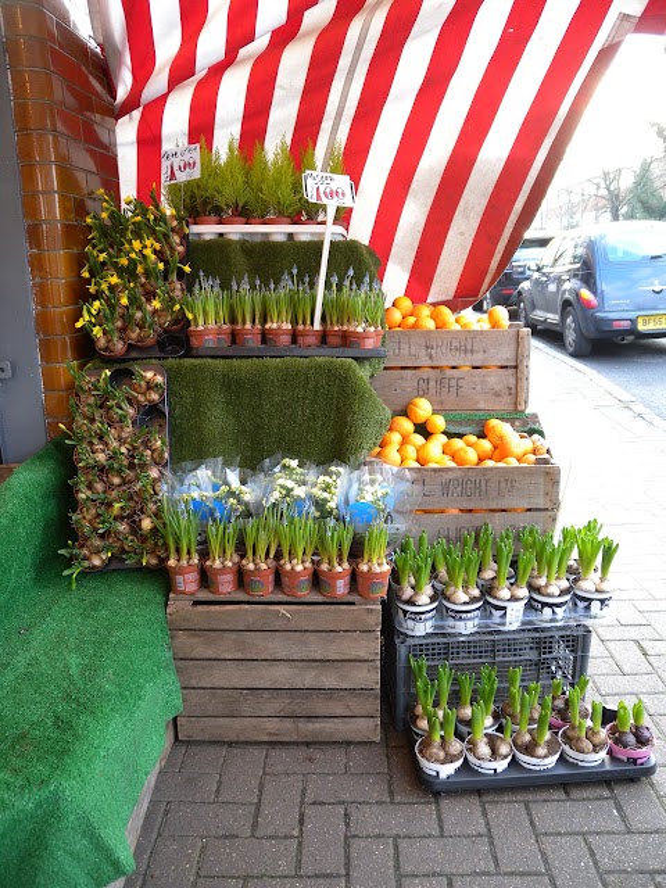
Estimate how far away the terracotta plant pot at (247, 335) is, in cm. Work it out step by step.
Edges: (233, 336), (262, 336)
Physical size ~ 12.4 cm
Size in pixels = 262 - 233 = 29 px
Focal length ~ 730 px
Distance from the camera = focal length * physical size / size in pixels = 730 * 12.4 / 29 = 312.1 cm
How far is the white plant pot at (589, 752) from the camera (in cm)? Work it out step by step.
Edges: (561, 746), (608, 746)
Physical size ~ 16.7 cm
Size in pixels = 608 - 561 = 47 px
Distance from the camera = focal length * physical size / size in pixels = 730 * 16.7 / 47 = 259.4 cm
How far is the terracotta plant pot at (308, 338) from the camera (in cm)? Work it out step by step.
Edges: (294, 337), (322, 337)
Physical size ~ 12.2 cm
Size in pixels = 322 - 294 = 28 px
Distance from the camera = focal length * physical size / size in pixels = 730 * 12.2 / 28 = 318.1 cm
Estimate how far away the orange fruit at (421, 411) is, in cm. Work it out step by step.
Edges: (419, 397), (419, 425)
Physical size ~ 14.2 cm
Size in pixels = 425 - 397 = 28 px
Distance from the camera = focal length * physical size / size in pixels = 730 * 14.2 / 28 = 370.2 cm
